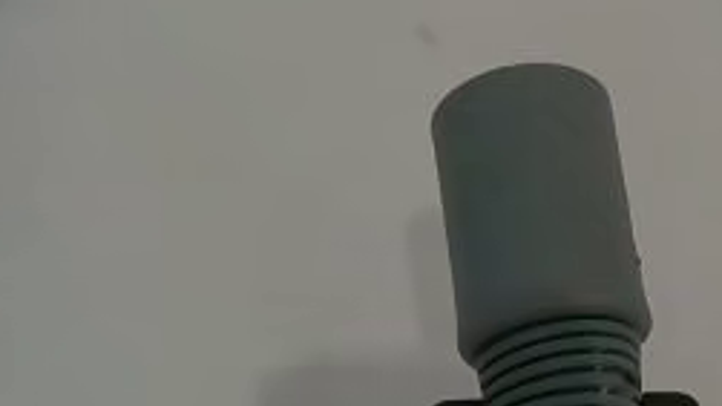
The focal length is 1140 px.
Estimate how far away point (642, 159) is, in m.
0.242
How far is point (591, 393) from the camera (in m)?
0.164
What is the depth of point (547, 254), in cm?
16.8
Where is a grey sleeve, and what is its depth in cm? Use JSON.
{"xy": [536, 191], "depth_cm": 17.1}
